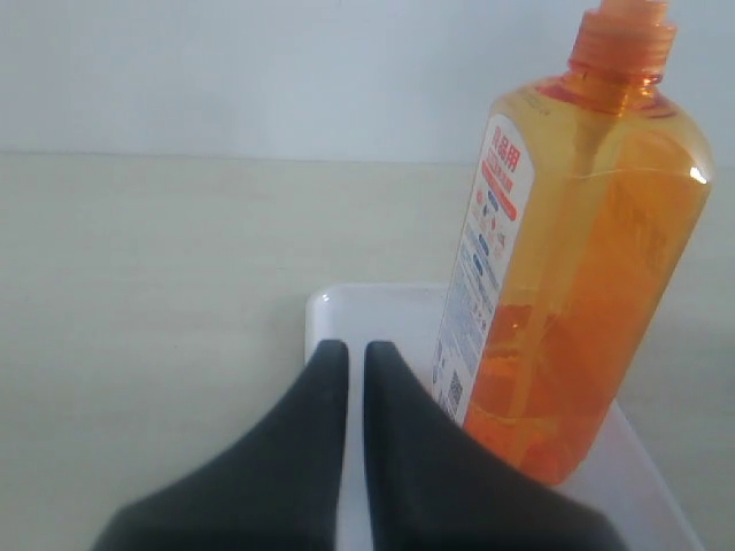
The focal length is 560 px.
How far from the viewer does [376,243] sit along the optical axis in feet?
1.708

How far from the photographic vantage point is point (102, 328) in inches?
15.89

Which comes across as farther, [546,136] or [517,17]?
[517,17]

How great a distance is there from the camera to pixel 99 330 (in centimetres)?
40.3

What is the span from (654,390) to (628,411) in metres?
0.030

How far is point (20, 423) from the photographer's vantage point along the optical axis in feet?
1.089

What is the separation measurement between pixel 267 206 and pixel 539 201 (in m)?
0.385

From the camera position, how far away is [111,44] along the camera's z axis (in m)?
0.585

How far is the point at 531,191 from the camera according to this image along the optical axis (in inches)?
9.00

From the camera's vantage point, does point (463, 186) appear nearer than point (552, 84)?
No

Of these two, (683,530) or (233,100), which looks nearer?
(683,530)

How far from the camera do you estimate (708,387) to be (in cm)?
38.3

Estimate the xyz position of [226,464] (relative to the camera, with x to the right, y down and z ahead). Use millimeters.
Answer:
(-18, 27, 73)

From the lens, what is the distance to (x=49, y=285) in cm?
44.4

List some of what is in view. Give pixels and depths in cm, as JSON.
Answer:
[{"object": "orange soap bottle", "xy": [585, 288], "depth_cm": 24.6}, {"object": "white label", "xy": [482, 253], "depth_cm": 27.5}]

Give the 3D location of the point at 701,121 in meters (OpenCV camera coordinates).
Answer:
(0.396, -0.152, 0.674)

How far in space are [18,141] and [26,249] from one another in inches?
8.64

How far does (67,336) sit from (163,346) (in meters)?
0.067
